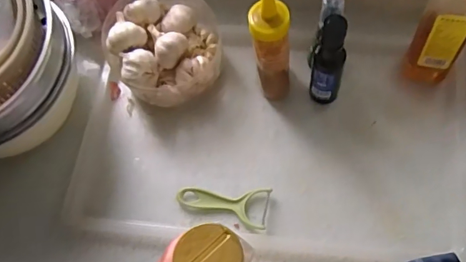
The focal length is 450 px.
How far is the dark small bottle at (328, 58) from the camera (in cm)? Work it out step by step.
Edges: (338, 13), (318, 103)
Physical size ≈ 12.5 cm
Apparent size = √((338 − 318)² + (103 − 13)²) = 92 px
Depth = focal length × physical size ÷ apparent size = 450 × 12.5 ÷ 92 = 61.1 cm
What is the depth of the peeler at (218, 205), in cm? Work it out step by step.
Edges: (178, 203), (269, 204)
Physical size ≈ 12.6 cm
Apparent size = √((269 − 178)² + (204 − 203)²) = 91 px
Depth = focal length × physical size ÷ apparent size = 450 × 12.6 ÷ 91 = 62.3 cm
